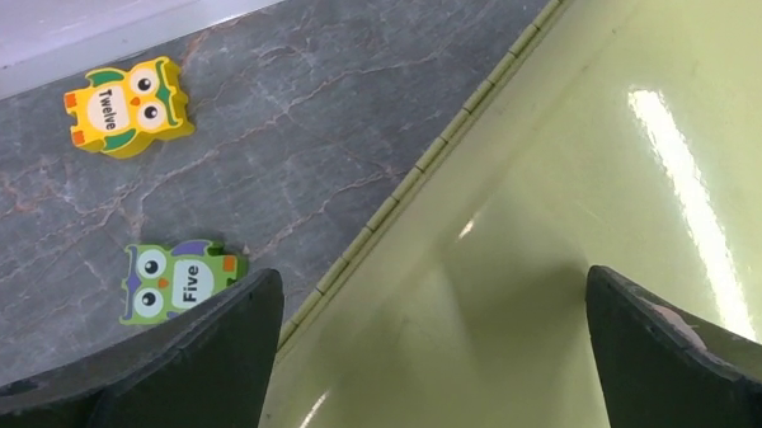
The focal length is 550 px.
Looking at the image, does the yellow owl block sit to the right of the end effector? Reply YES or NO.
Answer:
NO
Is the yellow owl block still farther away than 90 mm along the line the tool tip is pointing? Reply YES or NO.
Answer:
YES
